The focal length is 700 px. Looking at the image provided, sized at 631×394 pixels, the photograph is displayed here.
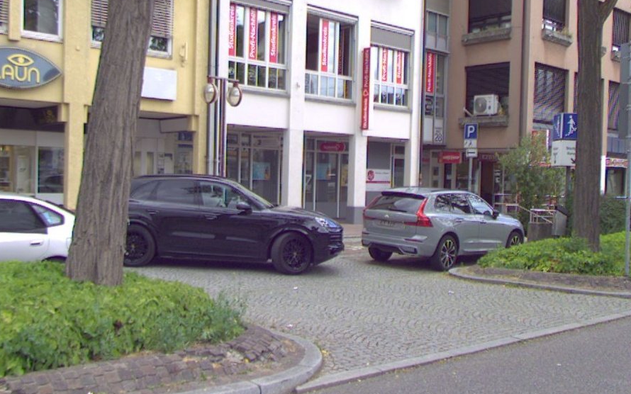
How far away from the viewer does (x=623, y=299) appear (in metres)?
10.5

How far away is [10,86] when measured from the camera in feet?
54.6

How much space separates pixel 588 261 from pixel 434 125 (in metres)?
18.0

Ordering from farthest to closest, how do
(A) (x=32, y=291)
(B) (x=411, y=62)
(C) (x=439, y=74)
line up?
(C) (x=439, y=74)
(B) (x=411, y=62)
(A) (x=32, y=291)

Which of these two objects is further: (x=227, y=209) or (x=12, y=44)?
(x=12, y=44)

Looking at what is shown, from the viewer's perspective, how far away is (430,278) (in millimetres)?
12602

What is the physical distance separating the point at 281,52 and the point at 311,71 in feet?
3.76

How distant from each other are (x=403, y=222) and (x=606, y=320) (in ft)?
19.5

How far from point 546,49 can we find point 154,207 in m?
20.9

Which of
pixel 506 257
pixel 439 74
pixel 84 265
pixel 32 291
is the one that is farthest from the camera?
pixel 439 74

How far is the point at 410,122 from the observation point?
27061 millimetres

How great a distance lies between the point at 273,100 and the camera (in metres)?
22.3

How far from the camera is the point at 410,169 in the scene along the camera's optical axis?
27.2m

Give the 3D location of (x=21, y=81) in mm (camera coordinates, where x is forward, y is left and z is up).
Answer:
(16599, 7080, 2694)

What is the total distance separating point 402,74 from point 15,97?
14717 millimetres

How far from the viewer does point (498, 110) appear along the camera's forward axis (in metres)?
29.2

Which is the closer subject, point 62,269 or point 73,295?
point 73,295

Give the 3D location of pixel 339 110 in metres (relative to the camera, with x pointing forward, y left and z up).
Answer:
(24.39, -0.81, 2.88)

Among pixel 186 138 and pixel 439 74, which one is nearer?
pixel 186 138

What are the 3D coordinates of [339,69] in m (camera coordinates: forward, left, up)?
(25.36, -0.83, 4.42)

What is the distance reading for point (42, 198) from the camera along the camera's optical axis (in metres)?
9.28

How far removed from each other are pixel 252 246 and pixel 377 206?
11.0 ft

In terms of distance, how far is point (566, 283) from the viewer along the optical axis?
456 inches
